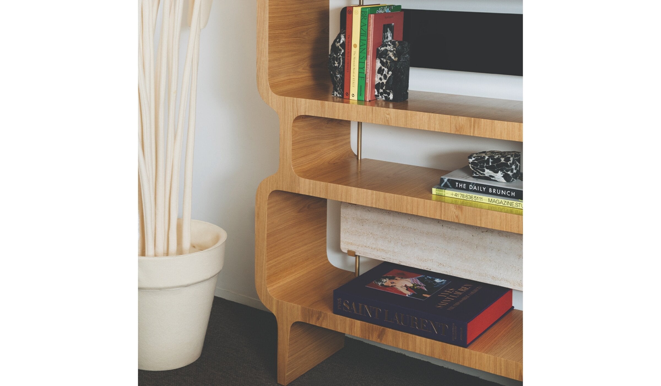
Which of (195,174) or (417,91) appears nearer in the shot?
(417,91)

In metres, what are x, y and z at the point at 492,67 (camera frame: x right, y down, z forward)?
(0.42, -0.32, 1.58)

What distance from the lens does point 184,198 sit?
1783mm

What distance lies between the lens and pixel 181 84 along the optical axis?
1.99 metres

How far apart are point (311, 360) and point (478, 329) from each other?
23.7 inches

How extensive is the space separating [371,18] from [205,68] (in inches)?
36.0

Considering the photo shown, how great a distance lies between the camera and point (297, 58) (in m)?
1.72

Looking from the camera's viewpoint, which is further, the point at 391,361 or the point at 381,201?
the point at 391,361

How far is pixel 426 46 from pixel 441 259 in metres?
0.59

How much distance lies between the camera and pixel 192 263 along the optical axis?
67.1 inches

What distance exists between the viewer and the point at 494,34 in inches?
61.3

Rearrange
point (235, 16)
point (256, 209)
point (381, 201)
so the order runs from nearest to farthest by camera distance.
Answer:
point (381, 201), point (256, 209), point (235, 16)

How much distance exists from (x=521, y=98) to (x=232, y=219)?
3.89 feet

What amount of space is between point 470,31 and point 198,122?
1110 mm

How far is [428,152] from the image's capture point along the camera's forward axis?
1764mm

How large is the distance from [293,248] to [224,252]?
1.39 feet

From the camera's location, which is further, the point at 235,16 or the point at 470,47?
the point at 235,16

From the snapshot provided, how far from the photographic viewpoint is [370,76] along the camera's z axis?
1.53 meters

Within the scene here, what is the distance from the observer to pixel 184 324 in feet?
5.82

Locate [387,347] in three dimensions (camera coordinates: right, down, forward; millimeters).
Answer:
(188, 506, 1988)

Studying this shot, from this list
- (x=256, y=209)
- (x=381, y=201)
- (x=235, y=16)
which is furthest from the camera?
(x=235, y=16)

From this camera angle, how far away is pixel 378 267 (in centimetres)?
180

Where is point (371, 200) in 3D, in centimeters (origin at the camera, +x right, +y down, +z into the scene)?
(10, 2, 149)
